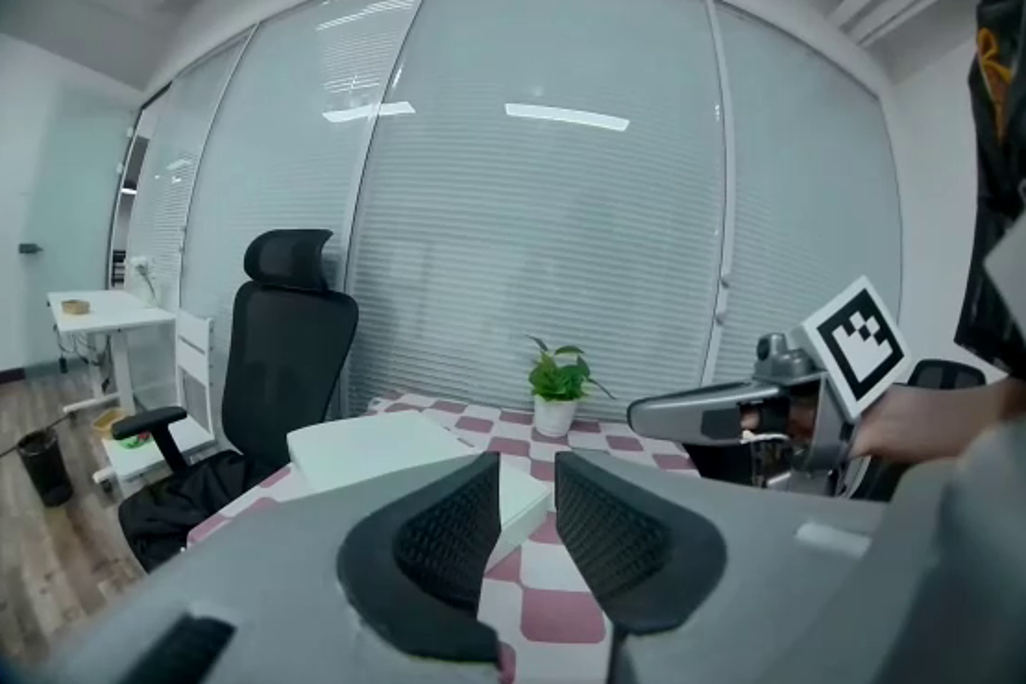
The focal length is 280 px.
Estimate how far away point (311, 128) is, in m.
0.72
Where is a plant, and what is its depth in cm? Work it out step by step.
Position in the image: (553, 381)
Endpoints: (571, 346), (571, 400)
Size in the image = 400 − 346 = 54 px
Actual size ≈ 13.1 cm
Distance from the camera = focal length × actual size ÷ size in the image = 280 × 13.1 ÷ 54 = 67.9 cm
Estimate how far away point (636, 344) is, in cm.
72.5
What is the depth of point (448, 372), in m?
0.76
